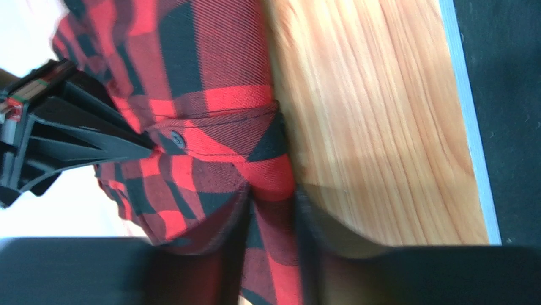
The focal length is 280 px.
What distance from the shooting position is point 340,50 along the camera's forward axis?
107 millimetres

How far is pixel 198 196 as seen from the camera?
0.619 feet

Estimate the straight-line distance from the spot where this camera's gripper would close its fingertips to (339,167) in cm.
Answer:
4.0

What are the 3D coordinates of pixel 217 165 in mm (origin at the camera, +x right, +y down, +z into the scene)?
(-33, 6, 160)

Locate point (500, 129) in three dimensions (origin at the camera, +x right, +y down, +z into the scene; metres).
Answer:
(0.068, -0.008, 0.081)

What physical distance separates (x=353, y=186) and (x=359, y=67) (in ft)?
0.171

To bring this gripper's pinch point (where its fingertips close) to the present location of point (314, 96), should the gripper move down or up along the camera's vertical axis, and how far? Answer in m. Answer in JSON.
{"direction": "up", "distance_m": 0.045}

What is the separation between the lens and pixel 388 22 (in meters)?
0.092

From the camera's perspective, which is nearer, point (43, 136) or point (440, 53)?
point (440, 53)

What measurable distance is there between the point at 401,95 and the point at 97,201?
0.709 metres

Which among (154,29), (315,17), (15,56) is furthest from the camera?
(15,56)

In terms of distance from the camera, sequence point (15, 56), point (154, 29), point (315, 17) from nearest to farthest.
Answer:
point (315, 17), point (154, 29), point (15, 56)

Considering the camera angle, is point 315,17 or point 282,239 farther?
point 282,239

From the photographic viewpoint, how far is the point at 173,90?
0.510 feet

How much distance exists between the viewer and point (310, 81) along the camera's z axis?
12.1cm

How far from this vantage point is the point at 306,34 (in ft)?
0.375

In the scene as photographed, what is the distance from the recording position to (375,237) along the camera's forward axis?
12.7 centimetres

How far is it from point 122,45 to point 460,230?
0.226 meters

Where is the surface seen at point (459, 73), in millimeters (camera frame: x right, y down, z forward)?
(57, -25, 84)

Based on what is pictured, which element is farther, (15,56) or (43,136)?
(15,56)

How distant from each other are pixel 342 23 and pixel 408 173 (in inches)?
2.43

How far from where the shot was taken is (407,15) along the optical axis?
8.7 cm

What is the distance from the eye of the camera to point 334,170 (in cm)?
13.0

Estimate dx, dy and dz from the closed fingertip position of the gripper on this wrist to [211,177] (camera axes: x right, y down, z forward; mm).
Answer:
(-38, -5, 20)

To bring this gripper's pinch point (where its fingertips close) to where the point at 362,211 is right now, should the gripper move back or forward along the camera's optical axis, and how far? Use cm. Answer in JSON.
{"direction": "back", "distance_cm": 2.3}

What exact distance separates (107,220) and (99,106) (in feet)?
1.734

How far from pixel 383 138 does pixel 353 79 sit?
2.6cm
